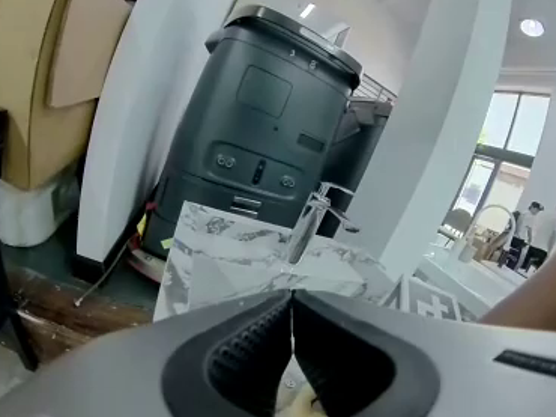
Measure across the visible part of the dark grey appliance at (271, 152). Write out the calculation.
True span ≈ 51.8 cm
Endpoints: (181, 122), (322, 170)
Span in the image = √((322 - 181)² + (170 - 122)²) = 149 px
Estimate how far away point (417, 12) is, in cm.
399.2
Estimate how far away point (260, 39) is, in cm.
63.0
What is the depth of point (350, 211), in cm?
80.0
